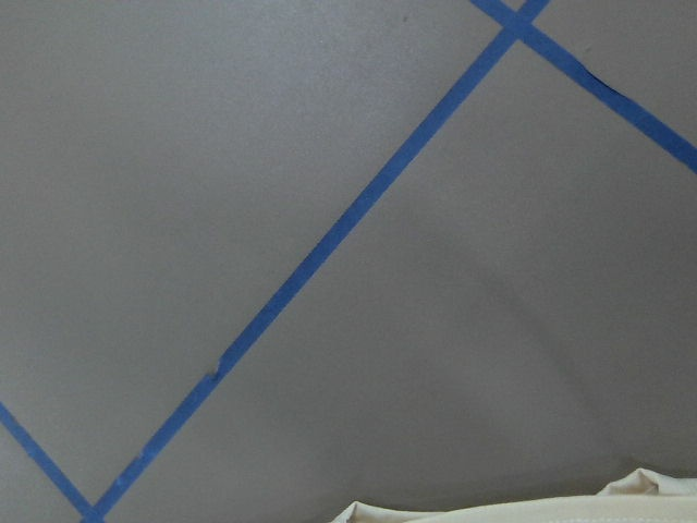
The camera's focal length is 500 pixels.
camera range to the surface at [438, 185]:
28.4 centimetres
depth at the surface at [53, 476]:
32.8 centimetres
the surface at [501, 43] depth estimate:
27.8 centimetres
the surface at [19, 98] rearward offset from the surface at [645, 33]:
8.4 centimetres
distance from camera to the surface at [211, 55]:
31.6 centimetres
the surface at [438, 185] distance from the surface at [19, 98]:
29.4 centimetres
